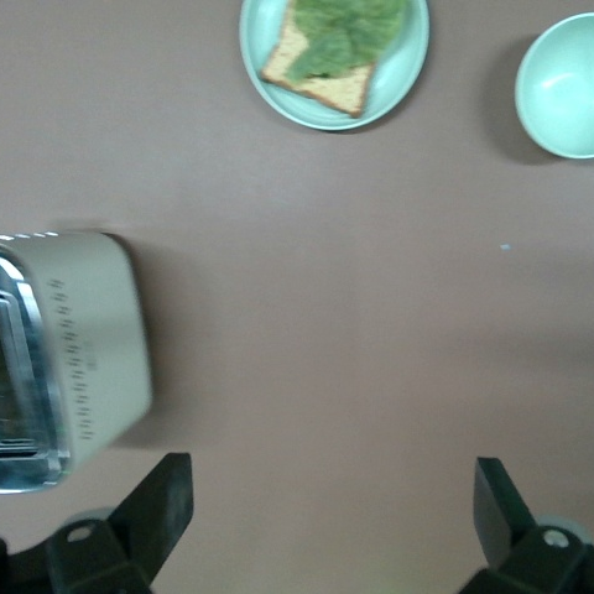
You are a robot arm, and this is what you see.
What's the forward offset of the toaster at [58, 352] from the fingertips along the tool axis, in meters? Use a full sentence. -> The approach-axis offset between the TCP and the toaster at [58, 352] is 0.291 m.
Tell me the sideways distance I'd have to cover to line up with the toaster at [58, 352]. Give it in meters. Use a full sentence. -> Compared with the fingertips, the toaster at [58, 352] sits off to the side by 0.283 m left.
